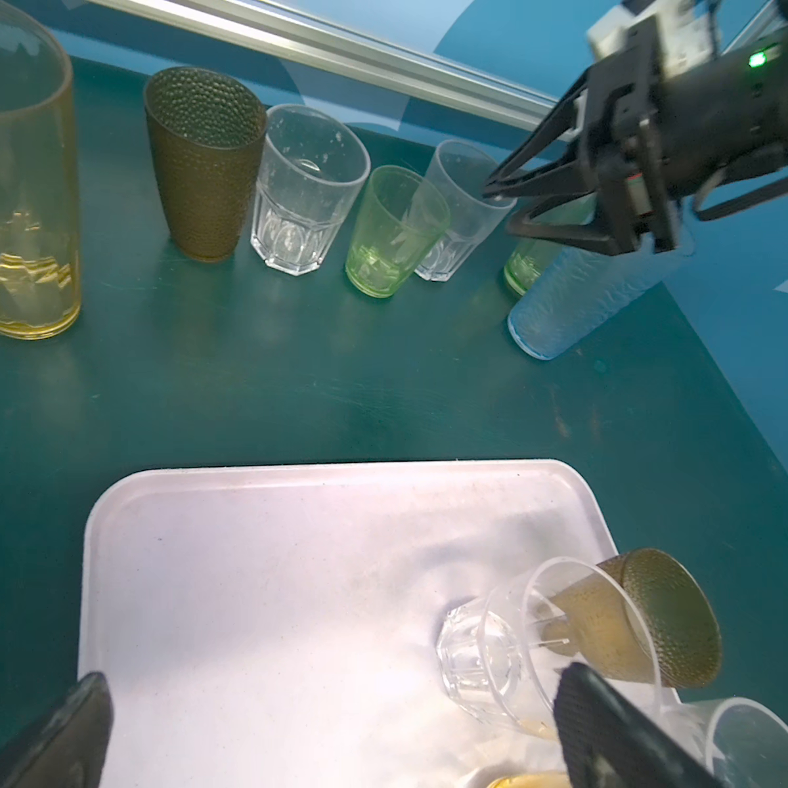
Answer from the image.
Suppose the tray located at (273, 586) gets flicked horizontally so it crosses the whole picture before leaving. Does it go right or left? right
Would turning the camera to the left make the short brown dimpled plastic tumbler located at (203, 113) drift toward the edge of the frame? no
For 'the gripper does not have the short brown dimpled plastic tumbler on its ___ side' to be inaccurate in the camera view, which word goes in the blank, left or right? left
